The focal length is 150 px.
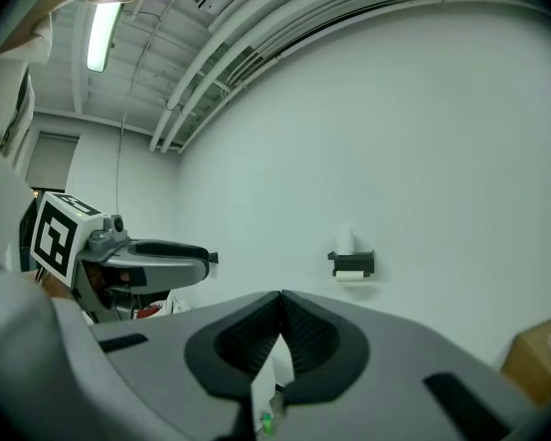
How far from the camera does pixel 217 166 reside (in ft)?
4.133

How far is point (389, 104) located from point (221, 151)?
4.168 feet

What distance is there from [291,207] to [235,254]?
54.4 centimetres

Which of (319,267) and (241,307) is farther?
(319,267)

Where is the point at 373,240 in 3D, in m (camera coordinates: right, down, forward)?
(0.379, 0.079, 0.516)

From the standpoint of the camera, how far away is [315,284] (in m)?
0.654

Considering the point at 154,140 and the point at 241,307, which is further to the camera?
the point at 154,140

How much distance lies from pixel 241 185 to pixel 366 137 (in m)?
0.806

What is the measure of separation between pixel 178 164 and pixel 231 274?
1.966 m

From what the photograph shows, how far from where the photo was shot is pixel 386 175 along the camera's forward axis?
1.612ft

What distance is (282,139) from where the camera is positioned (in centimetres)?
81.7

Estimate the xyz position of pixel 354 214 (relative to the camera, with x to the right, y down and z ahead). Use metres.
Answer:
(0.323, -0.023, 0.568)

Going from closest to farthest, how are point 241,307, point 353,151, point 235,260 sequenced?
point 241,307 < point 353,151 < point 235,260

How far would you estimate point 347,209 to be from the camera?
1.921ft

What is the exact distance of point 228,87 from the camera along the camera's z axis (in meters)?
1.048

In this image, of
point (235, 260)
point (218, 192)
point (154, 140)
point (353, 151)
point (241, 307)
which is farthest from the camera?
point (154, 140)

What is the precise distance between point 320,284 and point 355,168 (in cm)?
53.2

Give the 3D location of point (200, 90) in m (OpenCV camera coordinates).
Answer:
(-0.669, -1.134, 0.986)

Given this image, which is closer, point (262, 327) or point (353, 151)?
point (262, 327)

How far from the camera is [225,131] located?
1.242 meters

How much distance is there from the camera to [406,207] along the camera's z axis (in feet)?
1.459

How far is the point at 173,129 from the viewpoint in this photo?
55.44 inches

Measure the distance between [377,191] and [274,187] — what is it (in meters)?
0.527
